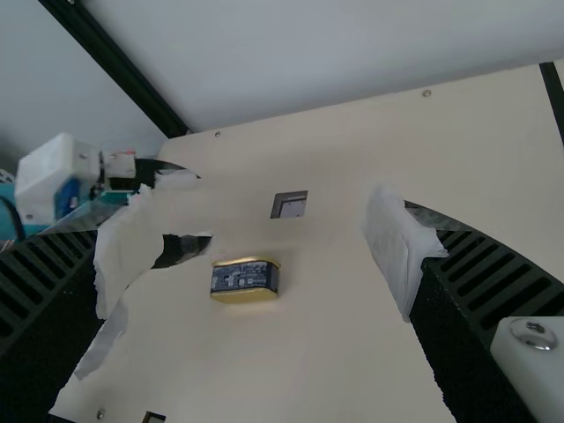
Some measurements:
Where along the depth axis is point <369, 174>, counting from the camera? -> 54.4 cm
Where along the depth axis is point <163, 62>, counting from the camera? -> 73.3 cm
Where along the depth axis is point <434, 137>, counting from the camera? -> 52.7 cm
Where along the depth axis is point <272, 352>, counting from the camera? -> 46.0 cm
Where along the depth axis is point <444, 14>, counting from the camera? -> 54.0 cm
